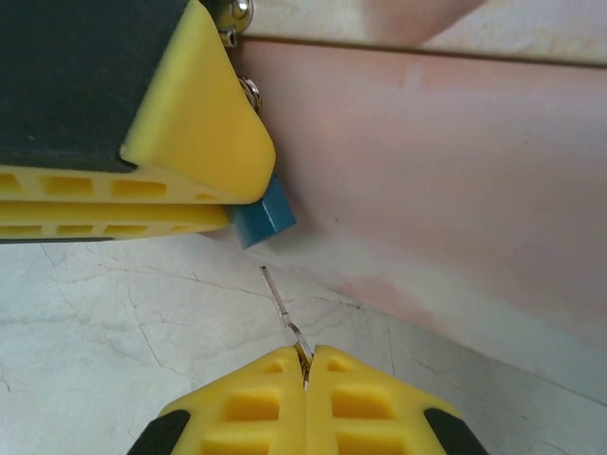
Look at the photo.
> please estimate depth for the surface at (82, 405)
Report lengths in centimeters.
About 18.6 centimeters from the camera.
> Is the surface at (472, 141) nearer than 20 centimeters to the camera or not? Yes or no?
Yes.
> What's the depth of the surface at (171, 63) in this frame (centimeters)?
Around 6.5 centimeters.
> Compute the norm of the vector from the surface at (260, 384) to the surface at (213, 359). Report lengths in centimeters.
roughly 12.5 centimeters
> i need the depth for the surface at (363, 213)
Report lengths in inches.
The depth is 3.8 inches.
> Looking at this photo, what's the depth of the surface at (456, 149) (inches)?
It's roughly 3.0 inches from the lens.
